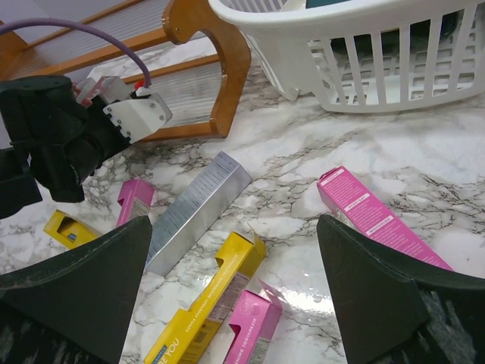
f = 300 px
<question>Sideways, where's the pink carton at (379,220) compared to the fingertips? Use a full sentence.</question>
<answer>The TCP must translate sideways to align with the pink carton at (379,220), by 12.6 centimeters to the right.</answer>
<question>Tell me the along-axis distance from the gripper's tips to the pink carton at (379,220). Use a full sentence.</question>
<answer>The remaining forward travel before the fingers are even with the pink carton at (379,220) is 6.2 centimeters.</answer>
